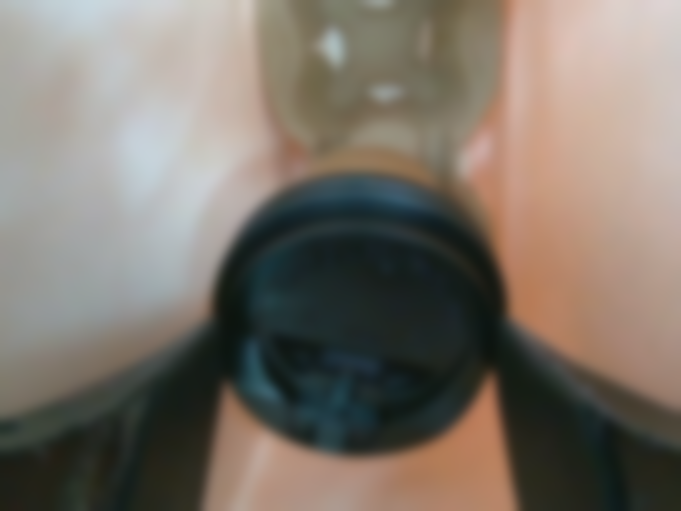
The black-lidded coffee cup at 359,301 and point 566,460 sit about 63 millimetres from each other.
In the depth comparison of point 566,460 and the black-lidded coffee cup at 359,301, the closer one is point 566,460.
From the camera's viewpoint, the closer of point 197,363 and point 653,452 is point 653,452.
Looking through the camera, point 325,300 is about 136 millimetres away.
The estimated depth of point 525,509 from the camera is 111 millimetres.
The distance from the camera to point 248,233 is 136 millimetres.
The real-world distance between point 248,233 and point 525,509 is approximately 93 millimetres.
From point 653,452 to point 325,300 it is 87 millimetres.
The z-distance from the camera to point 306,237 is 127 millimetres.
